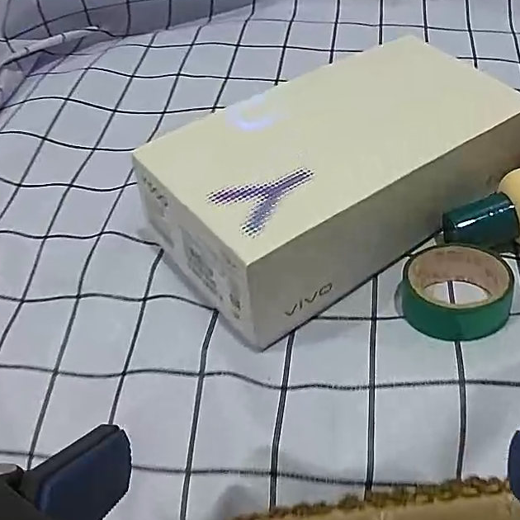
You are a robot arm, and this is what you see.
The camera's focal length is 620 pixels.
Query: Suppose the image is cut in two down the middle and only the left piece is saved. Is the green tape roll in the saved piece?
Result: no
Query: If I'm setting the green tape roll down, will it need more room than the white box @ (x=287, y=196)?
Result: no
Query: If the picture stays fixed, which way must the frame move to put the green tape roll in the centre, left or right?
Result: right
